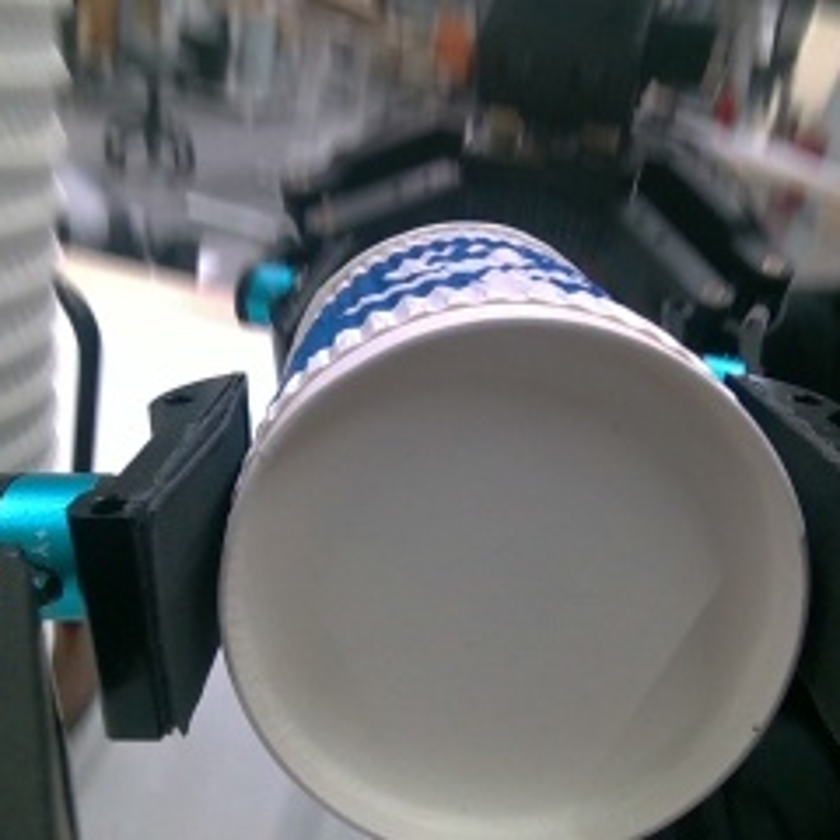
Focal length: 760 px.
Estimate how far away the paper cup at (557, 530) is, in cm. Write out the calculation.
Actual size ≈ 5.6 cm
Opposite edges: (229, 530), (799, 530)
Size in pixels = 799 − 229 = 570 px
Depth = focal length × actual size / size in pixels = 760 × 5.6 / 570 = 7.5 cm
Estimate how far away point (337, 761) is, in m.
0.081
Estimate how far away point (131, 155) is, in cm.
304.3
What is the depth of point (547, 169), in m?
0.197
